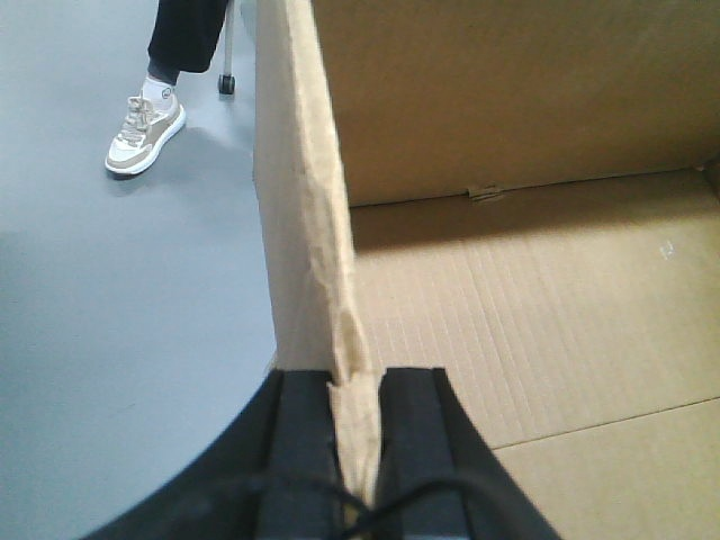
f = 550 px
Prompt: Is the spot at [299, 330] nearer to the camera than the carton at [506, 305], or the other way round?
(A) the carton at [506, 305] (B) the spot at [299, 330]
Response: B

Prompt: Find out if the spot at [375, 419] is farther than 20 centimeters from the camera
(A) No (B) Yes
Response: A

